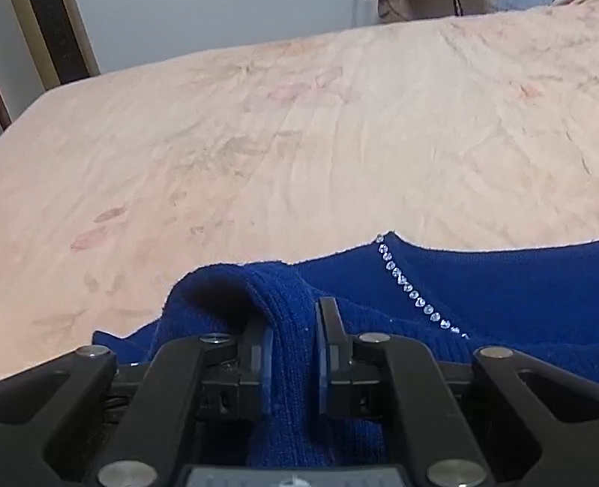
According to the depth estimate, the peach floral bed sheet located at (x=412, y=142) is 410 millimeters from the camera.
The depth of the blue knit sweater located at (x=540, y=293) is 273 millimeters.
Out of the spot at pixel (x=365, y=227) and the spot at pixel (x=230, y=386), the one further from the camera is the spot at pixel (x=365, y=227).
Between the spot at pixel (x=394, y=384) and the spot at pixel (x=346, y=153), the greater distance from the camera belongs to the spot at pixel (x=346, y=153).
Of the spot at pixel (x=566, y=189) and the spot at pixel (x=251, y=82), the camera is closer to the spot at pixel (x=566, y=189).
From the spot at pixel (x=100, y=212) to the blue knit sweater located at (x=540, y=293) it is 318 millimeters.
